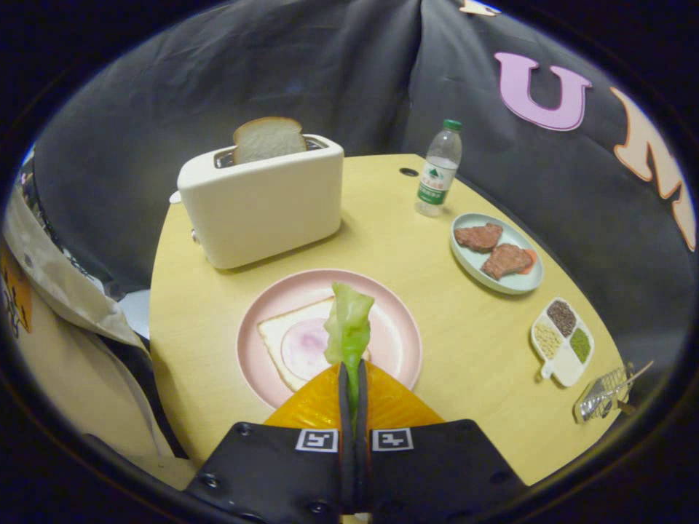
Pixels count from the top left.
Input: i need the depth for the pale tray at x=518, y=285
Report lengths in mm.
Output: Approximately 328 mm.
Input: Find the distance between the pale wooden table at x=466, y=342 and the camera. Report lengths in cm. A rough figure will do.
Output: Approximately 27 cm.
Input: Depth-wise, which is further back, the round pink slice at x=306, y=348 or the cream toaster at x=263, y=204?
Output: The cream toaster, I'd say.
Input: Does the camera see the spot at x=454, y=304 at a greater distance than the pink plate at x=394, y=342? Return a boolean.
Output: true
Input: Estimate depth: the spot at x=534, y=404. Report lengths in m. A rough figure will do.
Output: It's roughly 0.19 m from the lens.
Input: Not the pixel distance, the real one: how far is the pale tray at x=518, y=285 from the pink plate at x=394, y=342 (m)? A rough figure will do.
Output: roughly 0.25 m
